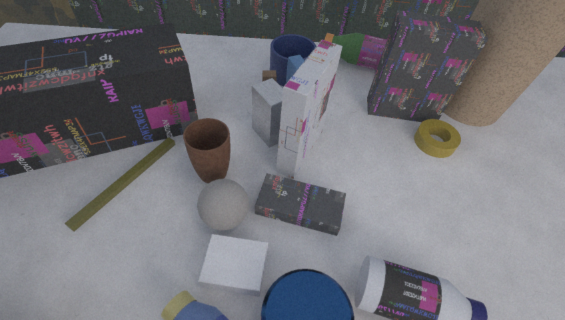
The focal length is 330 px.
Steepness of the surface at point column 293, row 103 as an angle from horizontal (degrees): 90
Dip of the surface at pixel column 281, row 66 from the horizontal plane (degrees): 90
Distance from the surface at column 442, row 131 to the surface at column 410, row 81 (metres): 0.09
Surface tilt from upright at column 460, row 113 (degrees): 4
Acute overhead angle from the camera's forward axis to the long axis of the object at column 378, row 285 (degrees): 78
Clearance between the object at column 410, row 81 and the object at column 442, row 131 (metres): 0.01
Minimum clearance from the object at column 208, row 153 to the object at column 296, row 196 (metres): 0.05
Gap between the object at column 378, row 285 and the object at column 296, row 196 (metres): 0.04
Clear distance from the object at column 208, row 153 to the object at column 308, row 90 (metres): 0.06
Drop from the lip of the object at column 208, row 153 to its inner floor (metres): 0.06
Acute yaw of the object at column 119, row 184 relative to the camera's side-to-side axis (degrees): 58
